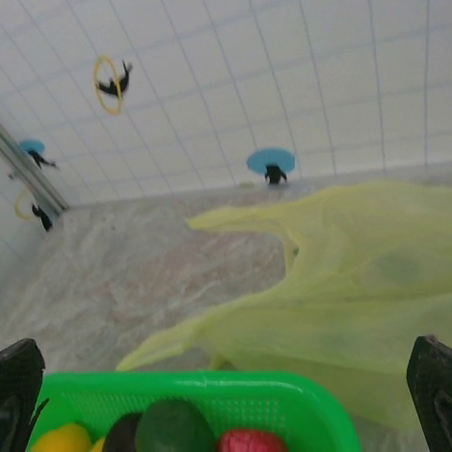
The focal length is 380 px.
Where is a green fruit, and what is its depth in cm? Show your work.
Position in the image: (172, 425)
Edges: (139, 425), (208, 425)
Size in the image = 208 - 139 = 69 px
True size ≈ 6.1 cm
Depth = focal length · true size / size in the image = 380 · 6.1 / 69 = 33.6 cm
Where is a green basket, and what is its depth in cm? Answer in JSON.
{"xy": [285, 404], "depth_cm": 31.7}
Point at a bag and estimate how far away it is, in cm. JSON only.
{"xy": [392, 263], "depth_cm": 43.0}
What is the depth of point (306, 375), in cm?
38.2
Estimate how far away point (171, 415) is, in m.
0.324
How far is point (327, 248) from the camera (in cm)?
41.8
